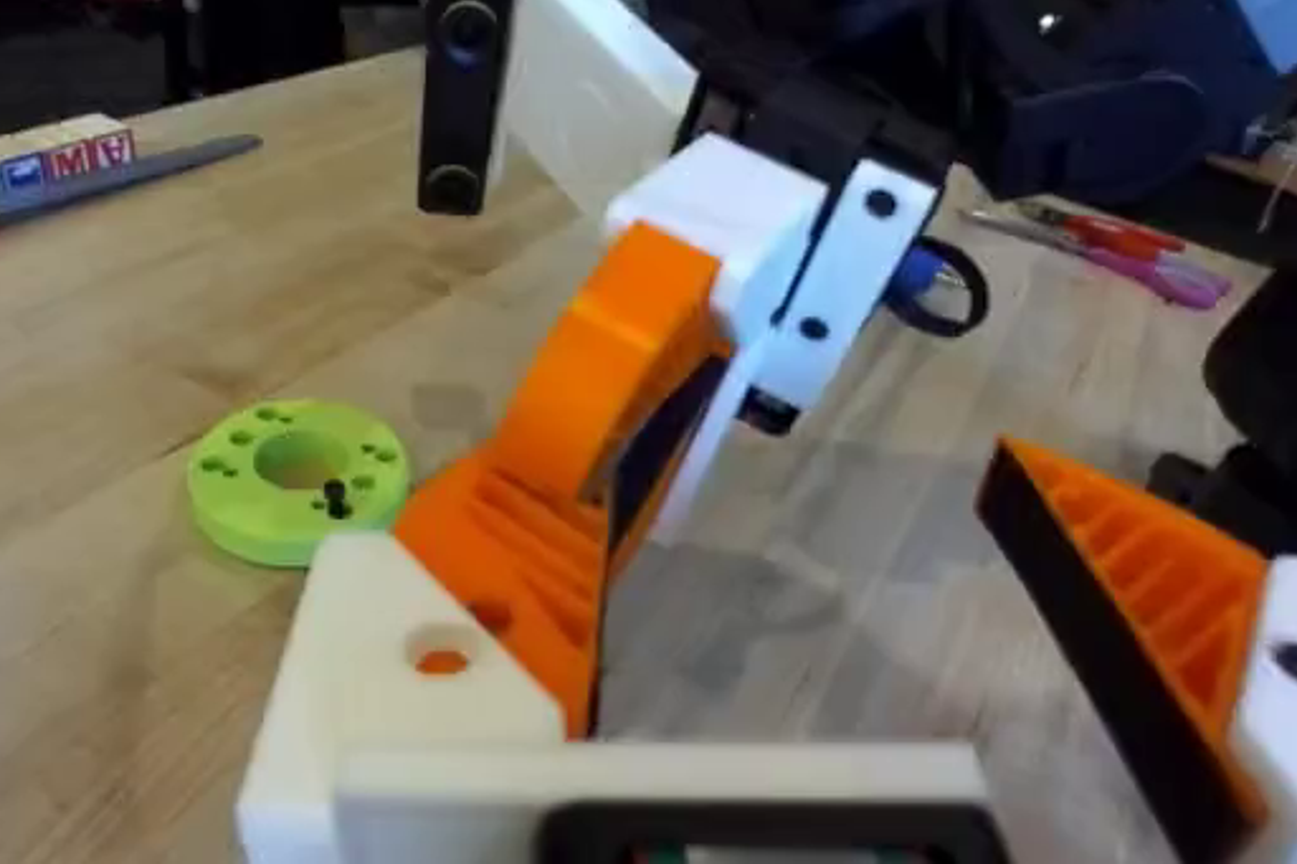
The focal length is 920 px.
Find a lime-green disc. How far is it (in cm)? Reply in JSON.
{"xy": [300, 467], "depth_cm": 40.2}
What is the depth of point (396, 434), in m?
0.438
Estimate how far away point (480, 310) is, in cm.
53.7
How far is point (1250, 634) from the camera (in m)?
0.116
